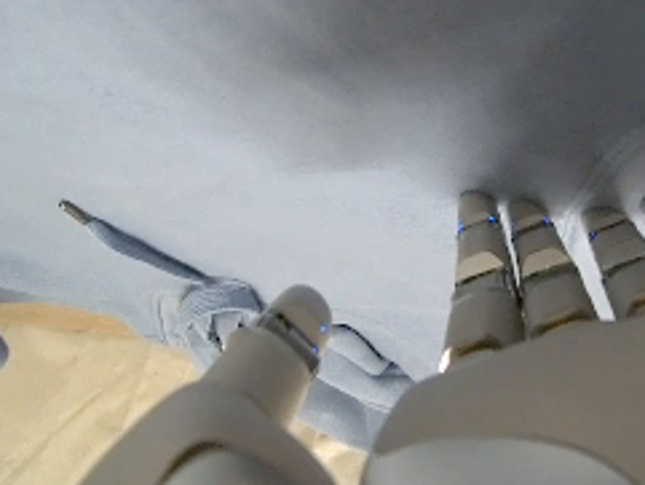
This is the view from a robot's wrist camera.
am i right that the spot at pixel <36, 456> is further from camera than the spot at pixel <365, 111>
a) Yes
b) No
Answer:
a)
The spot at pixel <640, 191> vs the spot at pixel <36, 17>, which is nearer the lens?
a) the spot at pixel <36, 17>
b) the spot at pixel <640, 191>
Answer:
b)
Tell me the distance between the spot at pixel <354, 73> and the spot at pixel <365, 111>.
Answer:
1.0 centimetres
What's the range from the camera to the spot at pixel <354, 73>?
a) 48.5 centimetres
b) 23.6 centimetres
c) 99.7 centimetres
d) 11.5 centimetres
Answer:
d)
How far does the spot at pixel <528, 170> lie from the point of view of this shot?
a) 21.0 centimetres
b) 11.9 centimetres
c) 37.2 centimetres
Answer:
b)
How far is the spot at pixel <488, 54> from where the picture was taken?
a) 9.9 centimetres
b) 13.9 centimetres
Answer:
a)
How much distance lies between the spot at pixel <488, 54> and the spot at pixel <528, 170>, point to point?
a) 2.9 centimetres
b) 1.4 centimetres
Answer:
a)
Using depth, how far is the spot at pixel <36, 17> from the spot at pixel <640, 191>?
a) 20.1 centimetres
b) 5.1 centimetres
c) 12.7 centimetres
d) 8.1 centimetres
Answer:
c)
